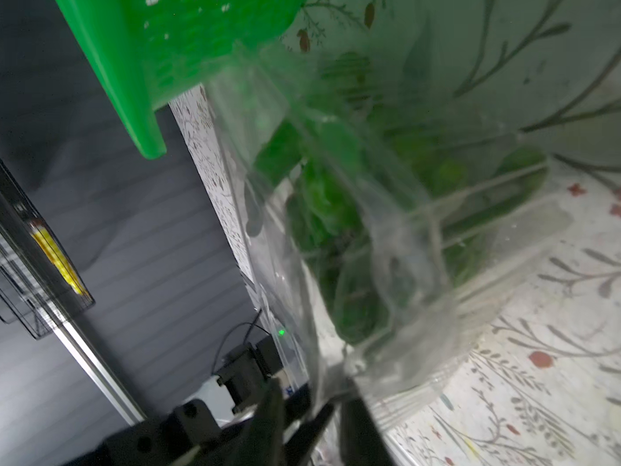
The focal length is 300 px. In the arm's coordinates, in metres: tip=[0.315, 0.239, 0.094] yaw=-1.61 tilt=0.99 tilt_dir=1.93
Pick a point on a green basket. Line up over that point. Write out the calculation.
Green basket: at (155, 23)
Going straight down, the gripper lands at: (476, 263)
Error right in the image ≈ -0.096 m
Error up in the image ≈ 0.078 m
Image right, in the arm's axes = (cos(yaw), sin(yaw)) = (cos(-1.61), sin(-1.61)) = (-0.039, -0.999)
Image up, in the arm's axes = (-sin(yaw), cos(yaw)) = (0.999, -0.039)
Move = error right × image right + error up × image up = -0.096 × (-0.039, -0.999) + 0.078 × (0.999, -0.039) = (0.082, 0.093) m
Target = tip + move = (0.315, 0.239) + (0.082, 0.093) = (0.397, 0.332) m
Distance to move = √(0.082² + 0.093²) = 0.124 m
Lined up before the move (within 0.02 m)? 0.124 ≥ 0.02, so no
